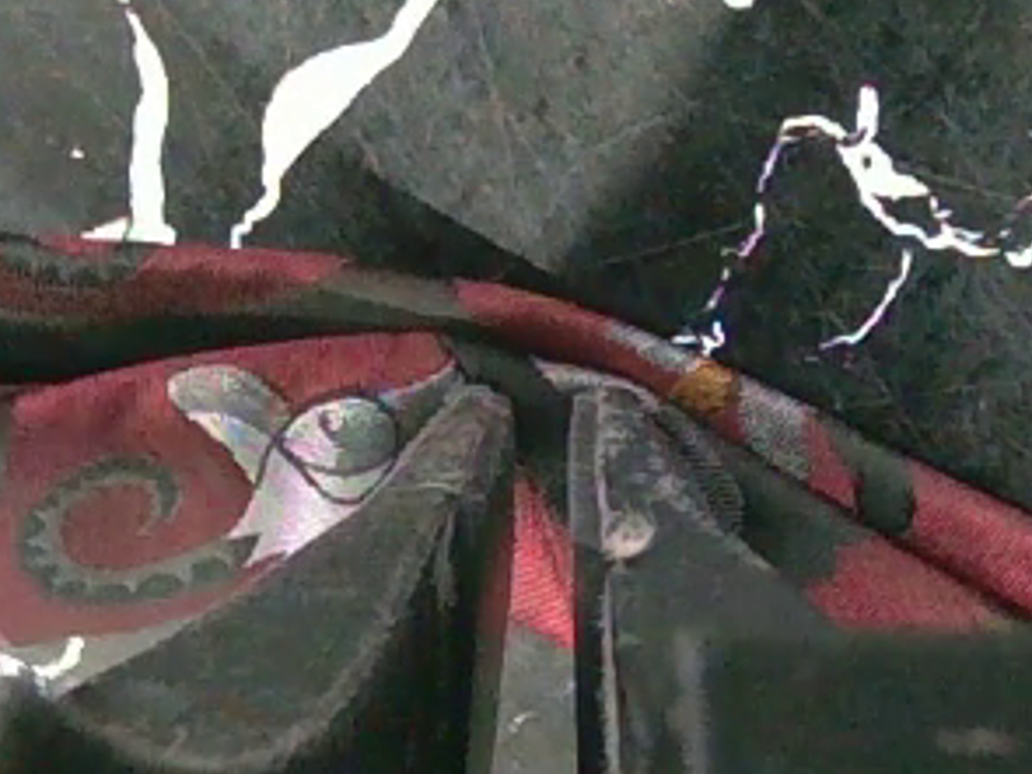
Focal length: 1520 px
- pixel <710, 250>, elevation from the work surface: 0.0 cm
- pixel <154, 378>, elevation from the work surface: 2.4 cm
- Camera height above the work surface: 11.9 cm
